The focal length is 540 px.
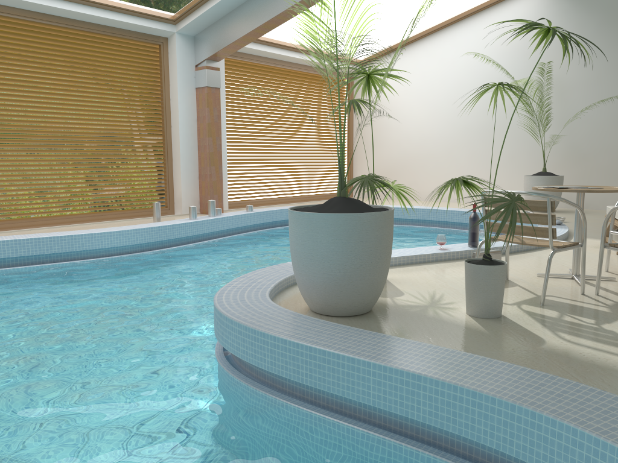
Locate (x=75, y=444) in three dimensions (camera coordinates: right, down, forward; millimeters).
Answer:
(-998, 913, 2290)

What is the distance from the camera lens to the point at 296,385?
2.75 meters

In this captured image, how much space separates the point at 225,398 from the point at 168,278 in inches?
117

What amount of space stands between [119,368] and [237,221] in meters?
5.57

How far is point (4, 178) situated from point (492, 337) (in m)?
15.8

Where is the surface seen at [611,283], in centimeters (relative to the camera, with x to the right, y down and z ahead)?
(230, 40, 406)

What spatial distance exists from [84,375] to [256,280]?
1.31 meters

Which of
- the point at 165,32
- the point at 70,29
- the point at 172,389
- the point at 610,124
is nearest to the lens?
the point at 172,389

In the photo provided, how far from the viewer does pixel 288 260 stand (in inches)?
255

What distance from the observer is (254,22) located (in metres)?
8.21

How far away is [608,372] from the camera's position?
2382mm

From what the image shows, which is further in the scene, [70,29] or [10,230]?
[70,29]

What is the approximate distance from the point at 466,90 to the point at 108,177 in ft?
24.2

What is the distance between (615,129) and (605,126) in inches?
6.9

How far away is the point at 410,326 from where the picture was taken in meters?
3.05

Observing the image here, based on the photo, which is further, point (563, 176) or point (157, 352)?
point (563, 176)

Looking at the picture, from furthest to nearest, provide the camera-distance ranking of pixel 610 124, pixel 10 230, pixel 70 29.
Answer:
pixel 610 124 > pixel 70 29 > pixel 10 230

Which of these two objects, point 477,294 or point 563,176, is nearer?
point 477,294

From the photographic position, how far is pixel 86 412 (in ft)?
8.49

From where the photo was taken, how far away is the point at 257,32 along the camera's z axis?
8381 millimetres

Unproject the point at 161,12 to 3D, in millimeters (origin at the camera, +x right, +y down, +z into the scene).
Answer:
(-2387, -3549, 8657)

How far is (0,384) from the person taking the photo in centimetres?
291

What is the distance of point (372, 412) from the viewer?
2469 millimetres
